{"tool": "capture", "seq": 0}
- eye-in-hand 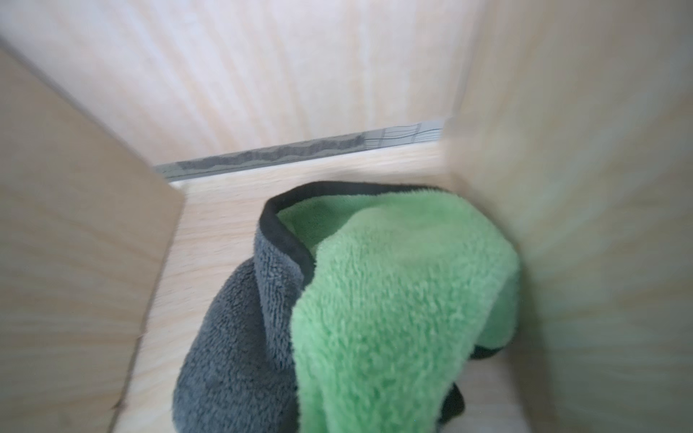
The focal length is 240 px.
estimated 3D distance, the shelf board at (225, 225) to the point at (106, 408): 99 mm
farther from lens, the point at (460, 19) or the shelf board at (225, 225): The shelf board at (225, 225)
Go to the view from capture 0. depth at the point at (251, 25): 98 mm
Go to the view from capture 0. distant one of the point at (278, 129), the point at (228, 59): The point at (278, 129)
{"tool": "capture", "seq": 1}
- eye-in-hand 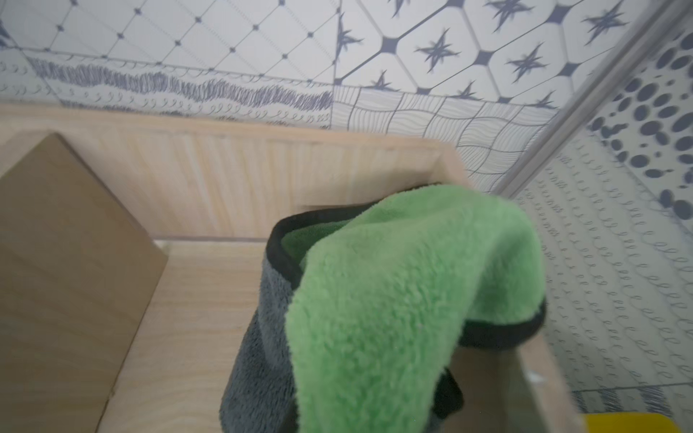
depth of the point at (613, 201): 353 mm
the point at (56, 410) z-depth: 122 mm
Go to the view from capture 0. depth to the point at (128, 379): 126 mm
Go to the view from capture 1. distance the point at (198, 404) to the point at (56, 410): 65 mm
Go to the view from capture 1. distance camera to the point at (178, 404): 155 mm
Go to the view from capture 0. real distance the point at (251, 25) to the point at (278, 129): 49 mm
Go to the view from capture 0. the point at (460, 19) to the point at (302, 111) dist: 81 mm
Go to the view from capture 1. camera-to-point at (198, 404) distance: 156 mm
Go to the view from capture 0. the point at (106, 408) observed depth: 116 mm
